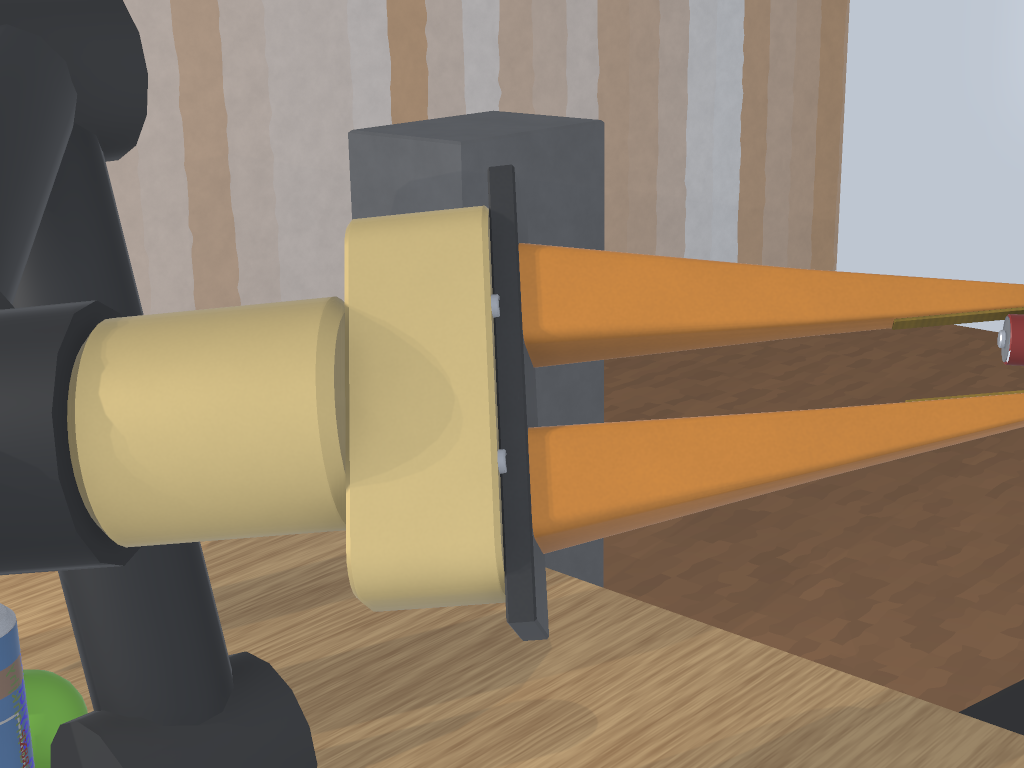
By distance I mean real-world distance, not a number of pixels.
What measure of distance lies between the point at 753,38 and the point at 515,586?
17.107 ft

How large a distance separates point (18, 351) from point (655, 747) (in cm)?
61.0

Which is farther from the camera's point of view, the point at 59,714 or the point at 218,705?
the point at 59,714

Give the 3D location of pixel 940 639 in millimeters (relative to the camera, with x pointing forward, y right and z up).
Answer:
(2763, 811, -483)

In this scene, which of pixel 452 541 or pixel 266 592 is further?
pixel 266 592

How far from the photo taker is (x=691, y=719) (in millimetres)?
869

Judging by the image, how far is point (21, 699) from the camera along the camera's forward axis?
2.356 feet

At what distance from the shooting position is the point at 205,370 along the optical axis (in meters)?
0.295

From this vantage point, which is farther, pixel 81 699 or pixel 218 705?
pixel 81 699

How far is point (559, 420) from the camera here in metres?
2.254

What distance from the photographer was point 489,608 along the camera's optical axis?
1018mm

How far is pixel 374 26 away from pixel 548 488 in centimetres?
418.3

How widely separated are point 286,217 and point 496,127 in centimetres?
224.3

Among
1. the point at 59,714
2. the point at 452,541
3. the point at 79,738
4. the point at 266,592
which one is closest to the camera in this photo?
the point at 452,541

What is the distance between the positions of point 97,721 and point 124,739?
0.055 feet

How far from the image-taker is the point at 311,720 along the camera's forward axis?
87.5 centimetres

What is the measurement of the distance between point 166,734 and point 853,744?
1.396ft

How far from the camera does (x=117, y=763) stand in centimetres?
56.9

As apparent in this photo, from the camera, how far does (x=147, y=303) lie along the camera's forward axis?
13.365 ft

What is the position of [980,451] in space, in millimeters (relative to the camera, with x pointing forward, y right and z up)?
(3763, 1207, -174)

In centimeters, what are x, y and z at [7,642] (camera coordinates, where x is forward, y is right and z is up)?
(70.3, -24.3, -12.4)

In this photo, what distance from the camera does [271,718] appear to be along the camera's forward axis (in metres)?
0.612

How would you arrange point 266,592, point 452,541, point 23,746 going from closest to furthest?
1. point 452,541
2. point 23,746
3. point 266,592
